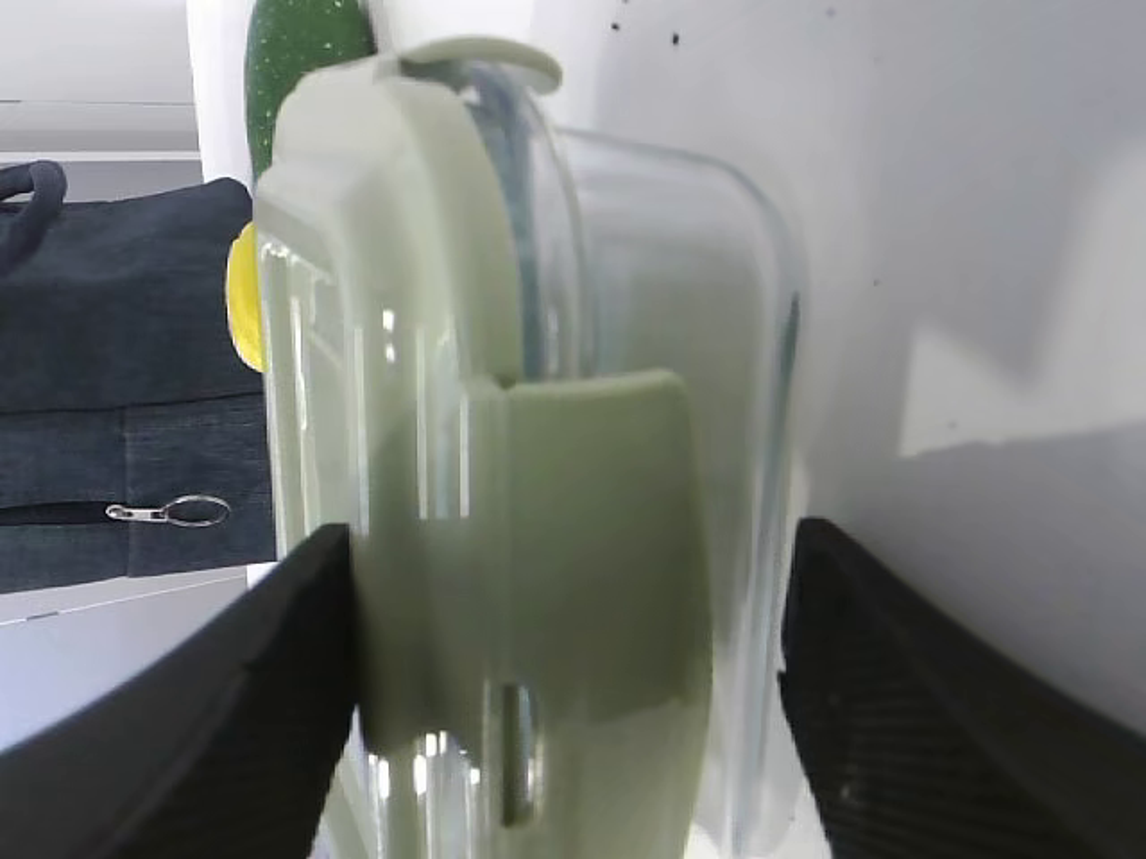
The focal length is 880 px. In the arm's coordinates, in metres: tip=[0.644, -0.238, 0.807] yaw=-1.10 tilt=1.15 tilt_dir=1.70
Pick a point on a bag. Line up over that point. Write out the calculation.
Bag: at (133, 412)
Where the gripper would land: (752, 550)
Offset right in the picture ≈ -0.331 m
Offset up in the picture ≈ -0.012 m (measured parallel to the ground, though from here the point appears above the landing spot)
Picture right, in the arm's axes = (cos(yaw), sin(yaw)) = (cos(-1.10), sin(-1.10)) = (0.454, -0.891)
Picture up, in the arm's axes = (-sin(yaw), cos(yaw)) = (0.891, 0.454)
Move = offset right · picture right + offset up · picture up = -0.331 · (0.454, -0.891) + (-0.012) · (0.891, 0.454) = (-0.161, 0.289) m
New position = tip + move = (0.644, -0.238) + (-0.161, 0.289) = (0.483, 0.051) m
Distance to move = √((-0.161)² + 0.289²) = 0.331 m
Lined up before moving (within 0.02 m)? 0.331 ≥ 0.02, so no
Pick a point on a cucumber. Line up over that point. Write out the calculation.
Cucumber: at (296, 36)
Where the gripper would land: (752, 550)
Offset right in the picture ≈ -0.189 m
Offset up in the picture ≈ 0.119 m
Picture right, in the arm's axes = (cos(yaw), sin(yaw)) = (cos(-1.10), sin(-1.10)) = (0.454, -0.891)
Picture up, in the arm's axes = (-sin(yaw), cos(yaw)) = (0.891, 0.454)
Move = offset right · picture right + offset up · picture up = -0.189 · (0.454, -0.891) + 0.119 · (0.891, 0.454) = (0.020, 0.222) m
New position = tip + move = (0.644, -0.238) + (0.020, 0.222) = (0.664, -0.016) m
Distance to move = √(0.020² + 0.222²) = 0.223 m
Lined up before moving (within 0.02 m)? 0.223 ≥ 0.02, so no
